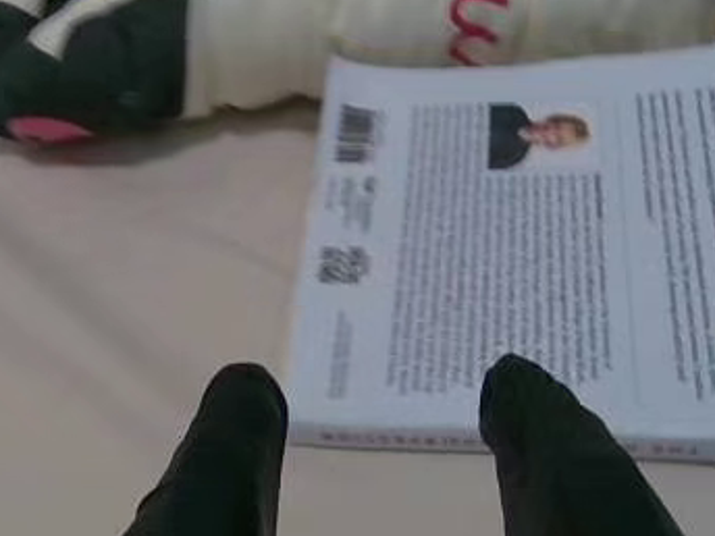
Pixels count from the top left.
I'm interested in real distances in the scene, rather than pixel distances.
The point at (597, 279) and the point at (59, 435) are 17.0 centimetres apart.
The point at (117, 19) and the point at (541, 75) are 15.5 centimetres apart.
The point at (597, 495) and the point at (73, 414) are 21.6 centimetres apart.
The camera's distance to the point at (541, 75) comes out to 30.4 centimetres.
The additional distance from the camera to the point at (117, 19), beyond the point at (597, 495), is 23.0 centimetres.
The point at (73, 414) has a depth from the camera of 26.1 centimetres.
